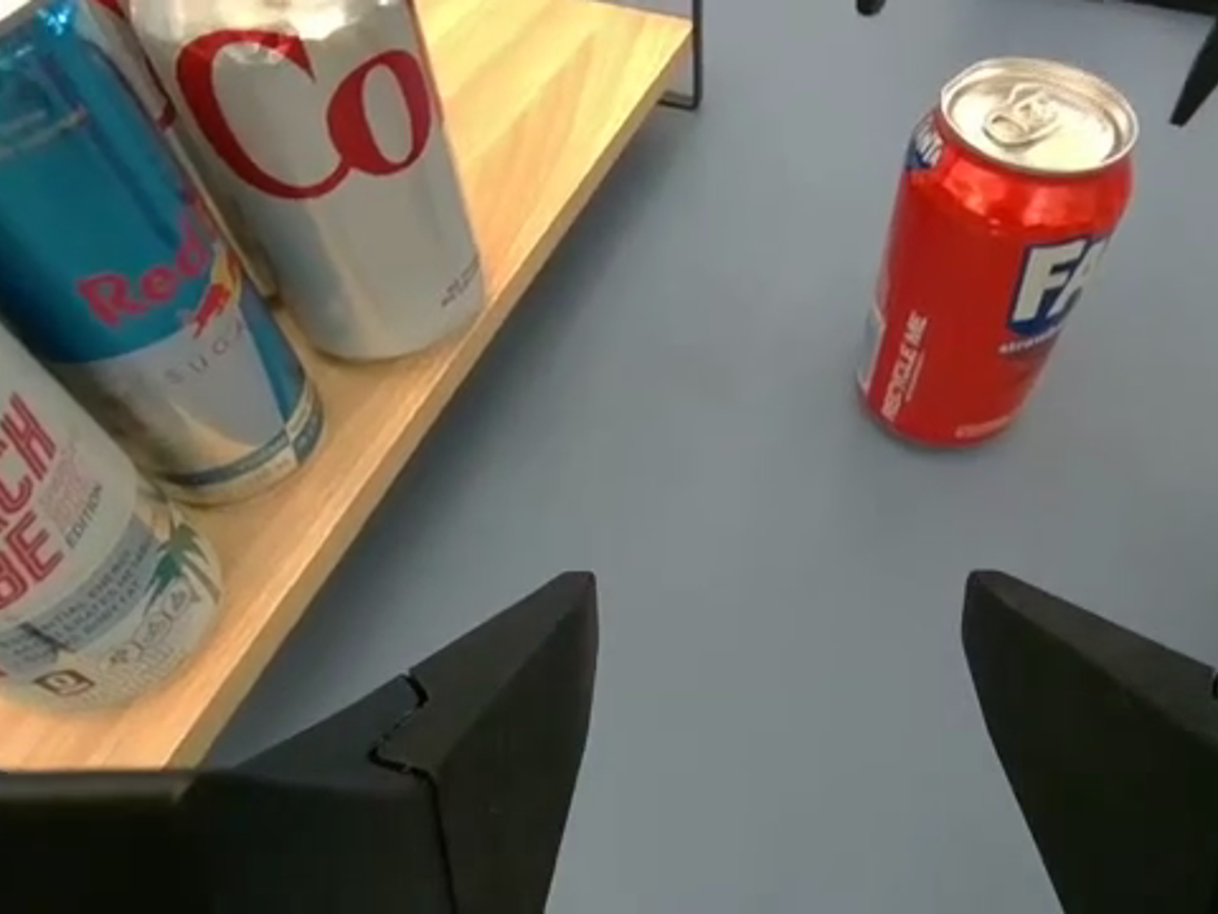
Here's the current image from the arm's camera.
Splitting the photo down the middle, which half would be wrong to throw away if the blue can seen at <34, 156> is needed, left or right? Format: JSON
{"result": "left"}

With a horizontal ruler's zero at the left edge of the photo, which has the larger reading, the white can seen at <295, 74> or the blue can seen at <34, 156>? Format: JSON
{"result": "the white can"}

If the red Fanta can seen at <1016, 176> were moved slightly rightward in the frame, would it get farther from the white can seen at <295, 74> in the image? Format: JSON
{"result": "yes"}

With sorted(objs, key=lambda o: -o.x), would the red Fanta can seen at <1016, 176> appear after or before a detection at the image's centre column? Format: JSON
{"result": "before"}

